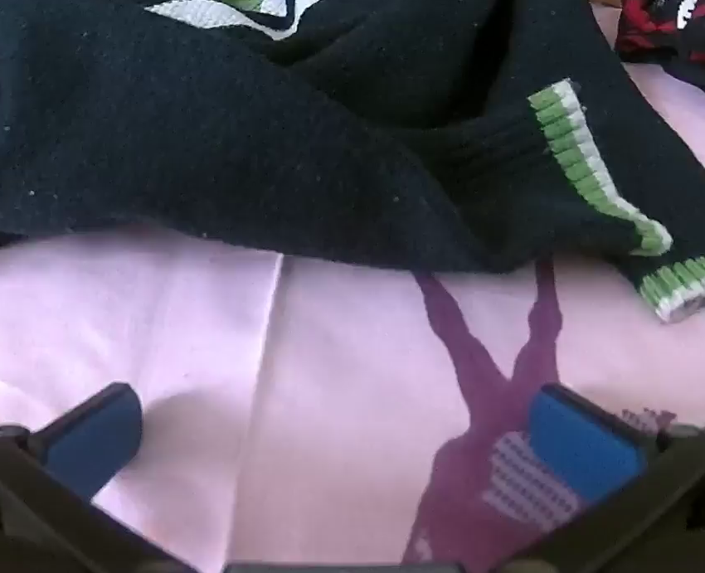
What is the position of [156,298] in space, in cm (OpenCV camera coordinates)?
(-5.8, 0.4, 17.5)

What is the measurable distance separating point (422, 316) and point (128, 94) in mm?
101

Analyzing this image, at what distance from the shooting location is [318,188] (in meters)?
0.160

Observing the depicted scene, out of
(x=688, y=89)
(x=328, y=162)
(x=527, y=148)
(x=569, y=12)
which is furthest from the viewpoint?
(x=688, y=89)

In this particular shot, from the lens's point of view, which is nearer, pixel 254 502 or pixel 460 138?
pixel 254 502

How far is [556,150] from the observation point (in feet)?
0.618

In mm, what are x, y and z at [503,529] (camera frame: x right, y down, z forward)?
(33, 54, 127)

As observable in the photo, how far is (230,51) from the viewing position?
0.505 feet

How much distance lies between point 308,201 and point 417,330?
0.149 feet

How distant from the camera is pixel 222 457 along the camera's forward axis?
14.0cm

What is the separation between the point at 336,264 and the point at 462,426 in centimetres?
6.4

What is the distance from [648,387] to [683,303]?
3.1 centimetres

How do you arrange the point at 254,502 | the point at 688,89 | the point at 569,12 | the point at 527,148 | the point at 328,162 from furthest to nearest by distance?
1. the point at 688,89
2. the point at 569,12
3. the point at 527,148
4. the point at 328,162
5. the point at 254,502

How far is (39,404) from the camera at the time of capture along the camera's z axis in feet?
0.487

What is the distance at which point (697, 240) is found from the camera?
0.591ft

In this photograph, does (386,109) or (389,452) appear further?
(386,109)

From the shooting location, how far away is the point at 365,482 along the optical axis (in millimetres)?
136

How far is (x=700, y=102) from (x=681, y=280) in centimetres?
16.8

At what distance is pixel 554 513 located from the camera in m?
0.129

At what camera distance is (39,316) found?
16.9cm

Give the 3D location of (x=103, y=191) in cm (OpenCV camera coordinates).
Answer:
(-6.8, -2.5, 15.6)

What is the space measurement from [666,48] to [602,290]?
205 mm

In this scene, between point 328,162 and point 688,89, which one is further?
point 688,89
